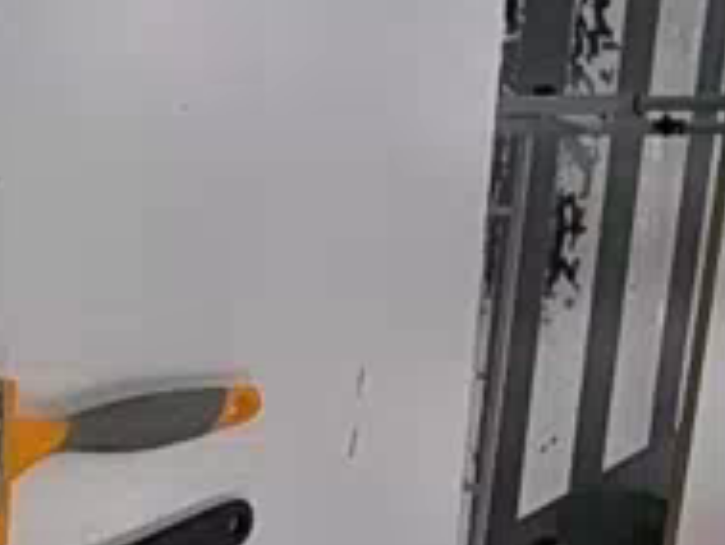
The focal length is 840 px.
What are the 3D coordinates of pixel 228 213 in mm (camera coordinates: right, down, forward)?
(-62, -27, 381)

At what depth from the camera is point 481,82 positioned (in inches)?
21.89

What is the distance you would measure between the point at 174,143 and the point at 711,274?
0.975m

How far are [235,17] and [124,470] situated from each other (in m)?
0.204

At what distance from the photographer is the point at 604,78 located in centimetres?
272.0

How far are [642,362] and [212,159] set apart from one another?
3334 mm

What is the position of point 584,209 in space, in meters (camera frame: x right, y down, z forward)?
(0.695, -0.195, 2.731)

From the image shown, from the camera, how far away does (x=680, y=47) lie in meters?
3.297

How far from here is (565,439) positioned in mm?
2845

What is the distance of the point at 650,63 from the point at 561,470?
4.746 ft

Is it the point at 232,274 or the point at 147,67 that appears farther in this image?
the point at 232,274

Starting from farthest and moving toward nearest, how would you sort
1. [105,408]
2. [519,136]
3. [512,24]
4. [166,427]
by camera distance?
[512,24]
[519,136]
[166,427]
[105,408]

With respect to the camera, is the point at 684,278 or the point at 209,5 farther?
the point at 684,278

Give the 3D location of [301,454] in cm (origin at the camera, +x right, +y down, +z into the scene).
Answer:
(-3.4, 9.9, 44.5)

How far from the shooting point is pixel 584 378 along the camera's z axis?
2932mm

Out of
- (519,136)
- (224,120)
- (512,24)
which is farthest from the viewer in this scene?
(512,24)

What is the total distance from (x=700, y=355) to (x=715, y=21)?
2.906m

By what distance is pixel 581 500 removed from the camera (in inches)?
120.77

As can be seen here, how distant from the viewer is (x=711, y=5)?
3550 millimetres

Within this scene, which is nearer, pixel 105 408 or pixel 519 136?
pixel 105 408

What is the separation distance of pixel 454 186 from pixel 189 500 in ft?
0.885

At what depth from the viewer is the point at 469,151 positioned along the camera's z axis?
0.555m

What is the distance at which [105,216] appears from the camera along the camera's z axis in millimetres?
324
